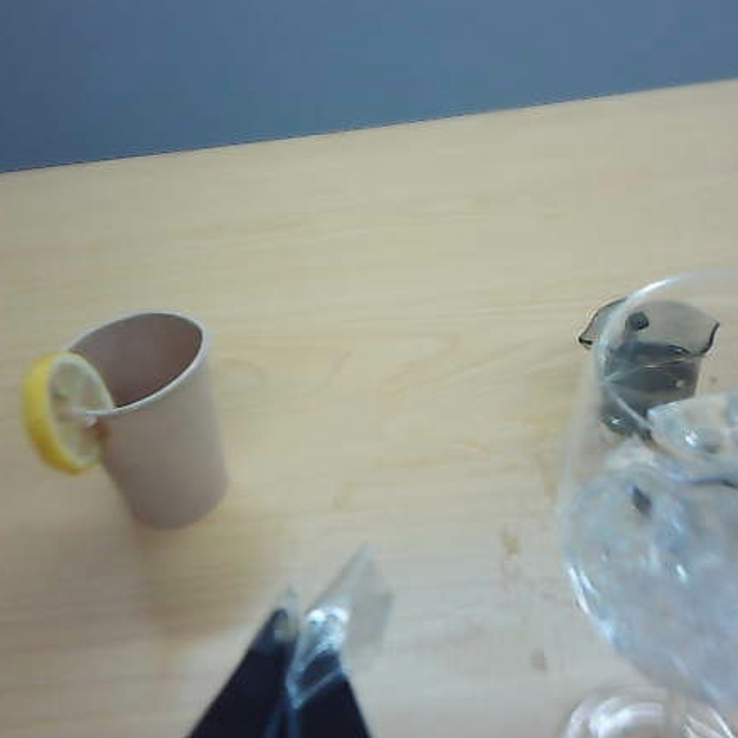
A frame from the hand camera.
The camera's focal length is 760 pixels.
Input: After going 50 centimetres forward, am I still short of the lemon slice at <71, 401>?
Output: no
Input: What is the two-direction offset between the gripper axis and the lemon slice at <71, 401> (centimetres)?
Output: You'd move 12.2 centimetres left and 10.7 centimetres down.
